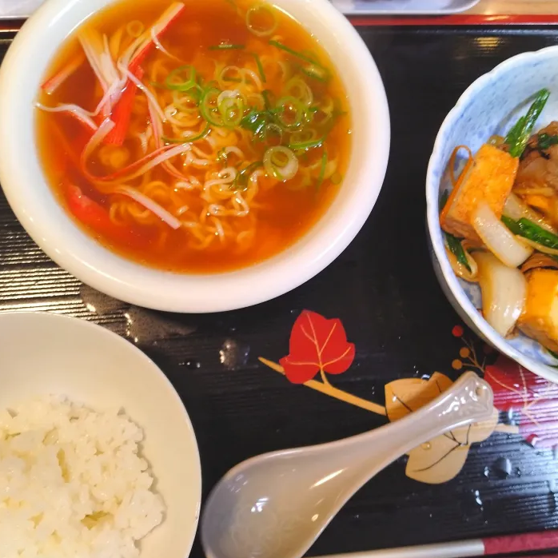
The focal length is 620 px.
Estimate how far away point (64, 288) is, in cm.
26.8
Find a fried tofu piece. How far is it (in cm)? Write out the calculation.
Position in the image: (480, 189)
Edge pixels: (450, 233), (507, 152)
Apparent span = sqrt((507 - 450)**2 + (233 - 152)**2) = 99 px
True span ~ 4.0 cm
Depth = focal length * true span / apparent span = 620 * 4.0 / 99 = 25.1 cm
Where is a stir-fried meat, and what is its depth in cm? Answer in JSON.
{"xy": [556, 178], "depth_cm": 25.9}
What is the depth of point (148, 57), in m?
0.268
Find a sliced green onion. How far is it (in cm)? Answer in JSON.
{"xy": [537, 234], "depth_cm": 26.1}
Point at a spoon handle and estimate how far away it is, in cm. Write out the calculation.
Position in the image: (435, 418)
Edge pixels: (372, 450), (491, 388)
Apparent span = sqrt((491 - 372)**2 + (450 - 388)**2) = 134 px
True span ~ 5.5 cm
Depth = focal length * true span / apparent span = 620 * 5.5 / 134 = 25.4 cm
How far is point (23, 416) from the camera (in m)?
0.246
